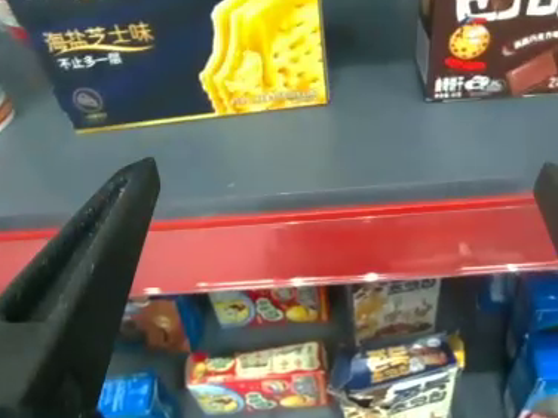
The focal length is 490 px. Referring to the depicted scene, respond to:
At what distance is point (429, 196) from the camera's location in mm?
242

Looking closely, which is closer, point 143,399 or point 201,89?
point 201,89

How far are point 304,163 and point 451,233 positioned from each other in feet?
0.28

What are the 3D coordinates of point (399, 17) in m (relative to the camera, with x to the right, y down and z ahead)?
(0.095, -0.151, 0.374)

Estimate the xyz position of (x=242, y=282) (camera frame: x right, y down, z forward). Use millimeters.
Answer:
(-19, 39, 261)

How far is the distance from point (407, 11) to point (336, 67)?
101 mm

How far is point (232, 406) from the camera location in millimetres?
582

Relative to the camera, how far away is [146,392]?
543 mm

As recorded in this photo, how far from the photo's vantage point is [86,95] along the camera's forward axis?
0.29 metres

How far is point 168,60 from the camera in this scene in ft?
0.90

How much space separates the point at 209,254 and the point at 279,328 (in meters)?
0.44

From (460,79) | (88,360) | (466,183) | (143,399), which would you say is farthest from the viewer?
(143,399)

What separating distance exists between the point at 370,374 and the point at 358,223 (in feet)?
0.86

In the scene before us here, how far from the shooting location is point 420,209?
237 mm

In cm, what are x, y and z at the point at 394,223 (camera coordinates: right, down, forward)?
(5.8, 0.7, 24.0)

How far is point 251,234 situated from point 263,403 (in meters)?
0.40

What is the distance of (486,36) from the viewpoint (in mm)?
258

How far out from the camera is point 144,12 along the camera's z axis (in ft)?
0.84

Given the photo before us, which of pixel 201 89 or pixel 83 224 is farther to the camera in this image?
pixel 201 89

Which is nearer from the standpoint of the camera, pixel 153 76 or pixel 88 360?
pixel 88 360

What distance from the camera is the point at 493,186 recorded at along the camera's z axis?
23.8 cm

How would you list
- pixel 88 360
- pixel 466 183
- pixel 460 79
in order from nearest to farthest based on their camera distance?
pixel 88 360
pixel 466 183
pixel 460 79

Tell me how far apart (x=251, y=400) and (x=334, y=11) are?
1.430 ft
